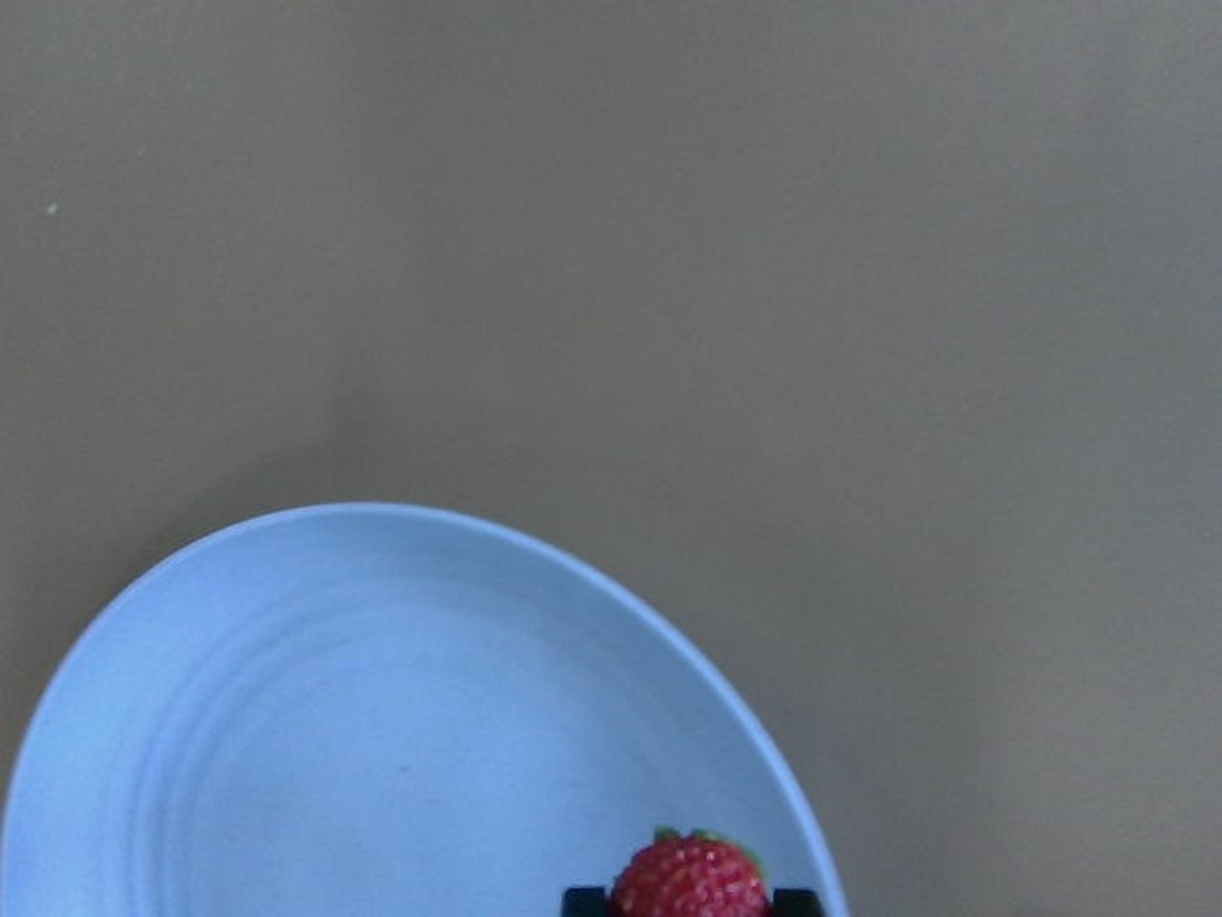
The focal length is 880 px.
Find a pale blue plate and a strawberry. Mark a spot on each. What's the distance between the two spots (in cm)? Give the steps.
Pale blue plate: at (350, 707), depth ≈ 25.1 cm
Strawberry: at (697, 874), depth ≈ 14.5 cm
Gap in the image plane ≈ 8.9 cm
Depth gap = 25.1 - 14.5 = 10.6 cm
Total distance = √(gap in the image plane² + depth gap²) = √(8.9² + 10.6²) = 13.8 cm
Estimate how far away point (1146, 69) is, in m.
0.203
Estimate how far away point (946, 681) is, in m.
0.216
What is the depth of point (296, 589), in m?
0.247
